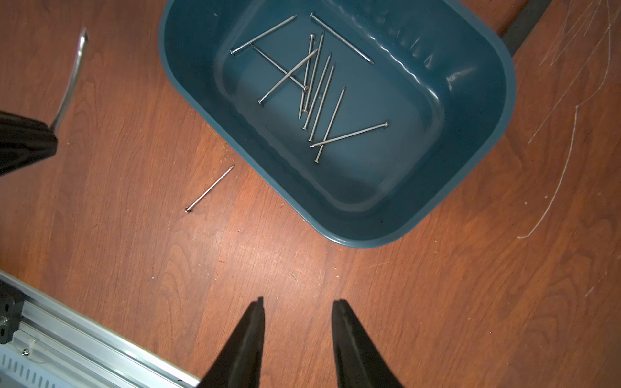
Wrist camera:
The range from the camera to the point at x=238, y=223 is 233 millimeters.
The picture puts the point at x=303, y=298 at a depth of 228 millimeters.
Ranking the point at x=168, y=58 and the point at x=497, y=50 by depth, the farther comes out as the point at x=168, y=58.
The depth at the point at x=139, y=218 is 250 millimeters.
